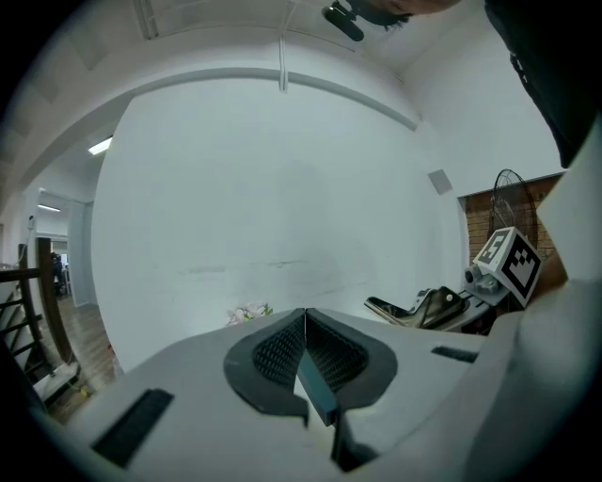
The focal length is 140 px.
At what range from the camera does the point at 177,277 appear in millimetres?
451

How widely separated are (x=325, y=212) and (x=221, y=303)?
591 mm

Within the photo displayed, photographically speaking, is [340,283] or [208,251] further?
[340,283]

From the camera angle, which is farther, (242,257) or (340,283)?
(340,283)

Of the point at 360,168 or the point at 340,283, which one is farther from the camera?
the point at 360,168

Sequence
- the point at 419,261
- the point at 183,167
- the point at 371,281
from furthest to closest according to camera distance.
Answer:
the point at 419,261
the point at 371,281
the point at 183,167

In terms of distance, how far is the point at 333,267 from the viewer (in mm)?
630

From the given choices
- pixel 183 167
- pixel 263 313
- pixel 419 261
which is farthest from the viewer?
pixel 419 261

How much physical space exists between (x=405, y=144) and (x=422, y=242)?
80.6 centimetres

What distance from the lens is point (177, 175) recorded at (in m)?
0.464

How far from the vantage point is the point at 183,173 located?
1.551ft

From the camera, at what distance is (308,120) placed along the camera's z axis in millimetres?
647

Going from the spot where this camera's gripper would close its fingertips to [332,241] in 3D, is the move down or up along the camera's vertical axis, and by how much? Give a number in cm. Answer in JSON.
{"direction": "up", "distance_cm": 4.7}

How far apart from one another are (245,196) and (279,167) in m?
0.204

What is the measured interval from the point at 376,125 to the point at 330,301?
1.208 meters

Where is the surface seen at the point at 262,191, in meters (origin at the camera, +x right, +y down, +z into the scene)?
(-0.168, -0.203, 0.565)

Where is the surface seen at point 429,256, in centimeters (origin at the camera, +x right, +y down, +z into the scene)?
(95.2, 12.4, 86.1)

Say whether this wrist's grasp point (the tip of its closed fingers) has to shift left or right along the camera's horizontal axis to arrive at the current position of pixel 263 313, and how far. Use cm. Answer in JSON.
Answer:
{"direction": "left", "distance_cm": 13.5}

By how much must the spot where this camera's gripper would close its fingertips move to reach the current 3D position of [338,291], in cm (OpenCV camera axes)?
(15.5, 18.6, 52.1)

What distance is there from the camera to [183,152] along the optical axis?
471mm

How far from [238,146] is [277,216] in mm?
379

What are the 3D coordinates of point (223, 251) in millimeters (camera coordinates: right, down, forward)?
(-310, 46, 510)

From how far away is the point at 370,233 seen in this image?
2.295 ft

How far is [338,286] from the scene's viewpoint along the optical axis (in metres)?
0.632

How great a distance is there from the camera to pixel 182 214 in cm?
46.9

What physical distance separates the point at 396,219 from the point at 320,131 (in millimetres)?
674

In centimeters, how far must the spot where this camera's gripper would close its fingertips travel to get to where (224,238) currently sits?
51.6
